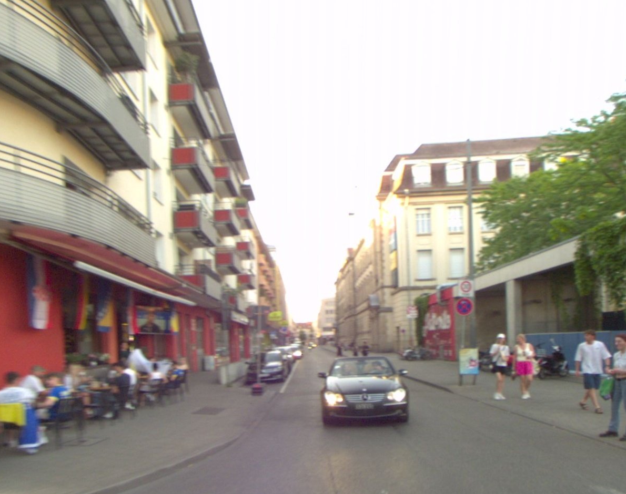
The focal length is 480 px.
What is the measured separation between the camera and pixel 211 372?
78.8 feet

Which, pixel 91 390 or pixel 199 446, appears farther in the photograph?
pixel 91 390

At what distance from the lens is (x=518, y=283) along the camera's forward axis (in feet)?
75.9

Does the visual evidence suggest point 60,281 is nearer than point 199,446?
No

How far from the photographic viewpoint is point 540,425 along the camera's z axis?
9553 mm

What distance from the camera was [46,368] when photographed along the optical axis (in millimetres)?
10047

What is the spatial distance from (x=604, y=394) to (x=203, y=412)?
9.07m

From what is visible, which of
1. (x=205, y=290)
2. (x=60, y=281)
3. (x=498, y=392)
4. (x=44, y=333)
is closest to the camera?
(x=44, y=333)

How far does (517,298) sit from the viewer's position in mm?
23052

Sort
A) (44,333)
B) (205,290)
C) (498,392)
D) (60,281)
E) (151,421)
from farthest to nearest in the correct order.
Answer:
(205,290) → (498,392) → (60,281) → (151,421) → (44,333)

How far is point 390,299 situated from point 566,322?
123 ft

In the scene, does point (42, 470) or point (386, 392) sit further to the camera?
point (386, 392)

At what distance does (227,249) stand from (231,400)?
17.8 meters

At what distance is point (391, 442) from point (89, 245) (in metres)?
7.19

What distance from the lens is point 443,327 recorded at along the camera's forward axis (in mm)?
34718

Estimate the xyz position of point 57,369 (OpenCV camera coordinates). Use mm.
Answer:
(-6071, 2831, 10549)

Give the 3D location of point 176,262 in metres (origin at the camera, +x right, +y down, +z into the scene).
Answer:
(-6.19, 0.73, 21.44)

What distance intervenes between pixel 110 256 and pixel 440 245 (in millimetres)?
46258

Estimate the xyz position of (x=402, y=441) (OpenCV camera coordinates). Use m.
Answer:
(1.55, 3.35, 7.94)

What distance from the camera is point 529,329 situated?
23294 millimetres

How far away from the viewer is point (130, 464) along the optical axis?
636 centimetres

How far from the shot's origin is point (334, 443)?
26.0 ft

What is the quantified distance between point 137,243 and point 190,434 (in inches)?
220
